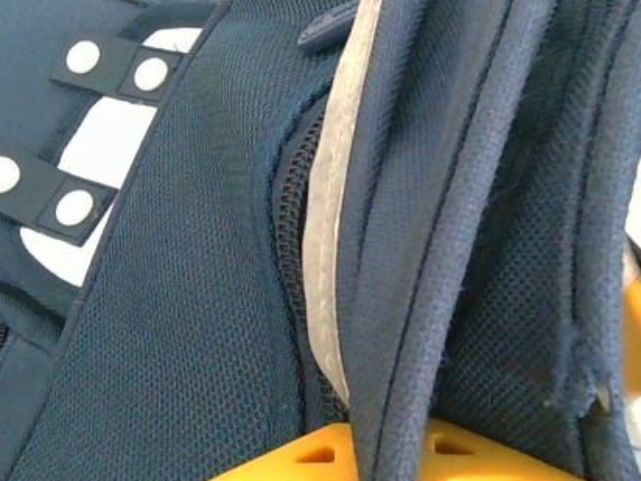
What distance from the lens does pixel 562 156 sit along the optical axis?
0.235ft

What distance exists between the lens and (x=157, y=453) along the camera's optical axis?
0.14m

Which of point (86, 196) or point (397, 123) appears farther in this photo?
point (86, 196)

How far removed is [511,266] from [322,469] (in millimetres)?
34

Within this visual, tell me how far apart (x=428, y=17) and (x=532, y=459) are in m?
0.07

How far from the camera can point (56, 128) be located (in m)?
0.26

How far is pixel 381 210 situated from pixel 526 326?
26mm

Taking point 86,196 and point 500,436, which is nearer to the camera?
point 500,436

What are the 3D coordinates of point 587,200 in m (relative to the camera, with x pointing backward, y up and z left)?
(-0.069, 0.005, -0.031)

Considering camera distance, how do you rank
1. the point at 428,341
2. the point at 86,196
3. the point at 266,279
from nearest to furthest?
the point at 428,341
the point at 266,279
the point at 86,196

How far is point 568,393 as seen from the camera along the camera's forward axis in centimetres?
6.9

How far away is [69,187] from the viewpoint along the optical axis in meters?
0.25

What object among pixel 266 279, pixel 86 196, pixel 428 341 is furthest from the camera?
pixel 86 196

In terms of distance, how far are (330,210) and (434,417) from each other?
1.36 inches

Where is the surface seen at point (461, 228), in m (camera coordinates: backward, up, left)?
(-0.068, 0.001, -0.016)

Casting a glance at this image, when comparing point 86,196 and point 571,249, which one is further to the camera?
point 86,196

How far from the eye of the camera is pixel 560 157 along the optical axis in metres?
0.07

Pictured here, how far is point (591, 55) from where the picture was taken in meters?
0.07

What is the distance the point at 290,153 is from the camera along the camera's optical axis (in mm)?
119

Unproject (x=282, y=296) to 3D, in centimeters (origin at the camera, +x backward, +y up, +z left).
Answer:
(-12.0, -1.1, 0.7)

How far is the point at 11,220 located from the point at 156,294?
12.7 cm

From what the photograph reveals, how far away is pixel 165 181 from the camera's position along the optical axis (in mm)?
148
